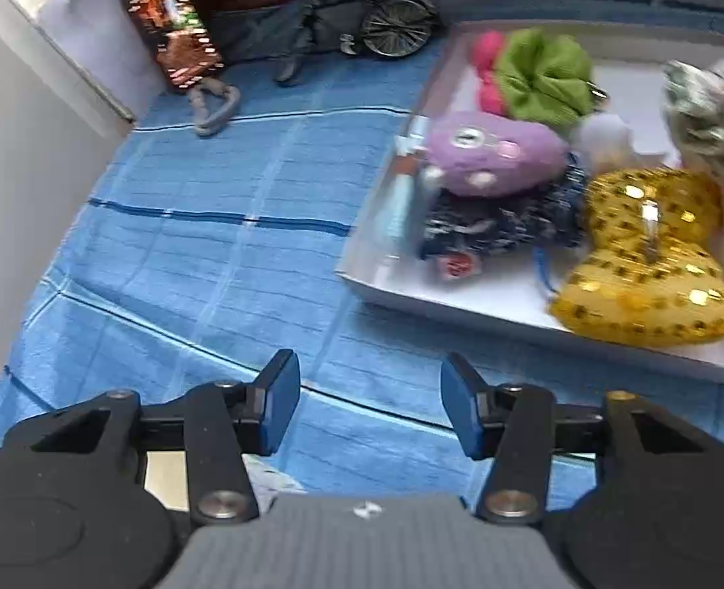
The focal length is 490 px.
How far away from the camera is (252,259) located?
35.2 centimetres

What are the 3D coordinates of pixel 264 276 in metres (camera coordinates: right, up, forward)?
(-0.068, 0.012, 0.340)

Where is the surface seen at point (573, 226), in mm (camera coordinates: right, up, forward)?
(107, 33, 232)

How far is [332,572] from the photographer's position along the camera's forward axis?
48 mm

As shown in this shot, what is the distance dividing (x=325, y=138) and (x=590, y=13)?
24.7 cm

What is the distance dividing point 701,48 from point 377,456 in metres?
0.335

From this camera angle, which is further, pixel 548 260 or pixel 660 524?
pixel 548 260

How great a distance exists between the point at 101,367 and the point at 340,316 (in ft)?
0.744

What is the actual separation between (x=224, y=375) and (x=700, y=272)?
11.06 inches

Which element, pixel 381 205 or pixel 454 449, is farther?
pixel 381 205

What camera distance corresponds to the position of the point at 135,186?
47.2 cm

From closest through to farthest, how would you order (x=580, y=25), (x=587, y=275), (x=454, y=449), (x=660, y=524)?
(x=660, y=524)
(x=587, y=275)
(x=454, y=449)
(x=580, y=25)

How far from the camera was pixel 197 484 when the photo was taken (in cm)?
6.4

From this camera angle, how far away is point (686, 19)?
0.935 feet

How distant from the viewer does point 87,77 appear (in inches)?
18.30

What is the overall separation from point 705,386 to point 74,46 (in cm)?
63.9

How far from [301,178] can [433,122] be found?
0.131 meters

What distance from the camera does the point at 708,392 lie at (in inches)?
7.55

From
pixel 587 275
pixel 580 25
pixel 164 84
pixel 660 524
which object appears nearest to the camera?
pixel 660 524

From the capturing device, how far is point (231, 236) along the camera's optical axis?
1.223 feet

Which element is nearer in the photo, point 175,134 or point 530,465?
point 530,465

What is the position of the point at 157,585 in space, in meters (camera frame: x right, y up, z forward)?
(-0.022, -0.033, 0.044)

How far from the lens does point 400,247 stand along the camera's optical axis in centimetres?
26.4
